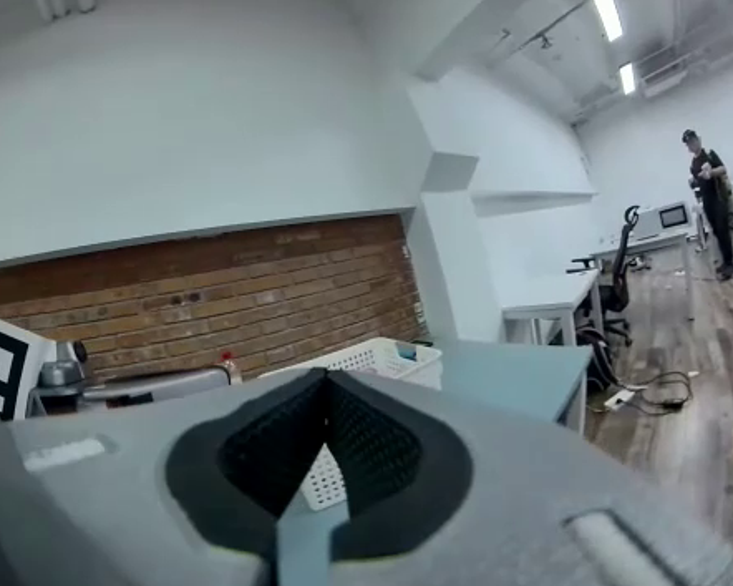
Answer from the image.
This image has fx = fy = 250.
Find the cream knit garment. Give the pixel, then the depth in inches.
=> I can't see the cream knit garment here.
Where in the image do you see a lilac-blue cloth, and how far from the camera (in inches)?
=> I can't spot any lilac-blue cloth.
What's the distance from my viewpoint to the point at (388, 314)? Round it.
=> Approximately 50 inches.
Point to the basket, then give the depth in inches.
=> (375, 361), 28 inches
